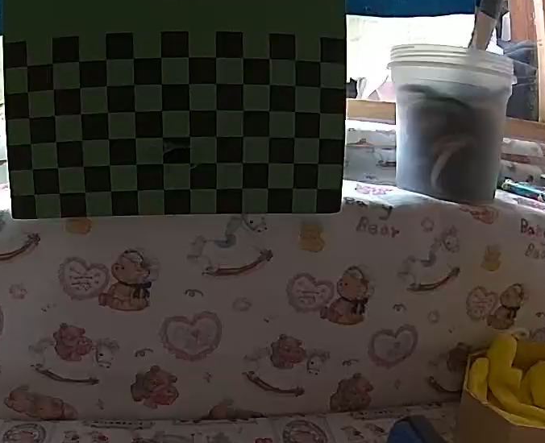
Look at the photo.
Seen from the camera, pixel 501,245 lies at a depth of 30.9cm.
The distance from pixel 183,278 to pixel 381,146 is 20.8cm.
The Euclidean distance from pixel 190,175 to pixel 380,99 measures 25.8cm.
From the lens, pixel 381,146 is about 39.6cm away.
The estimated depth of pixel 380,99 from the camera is 43.8cm.
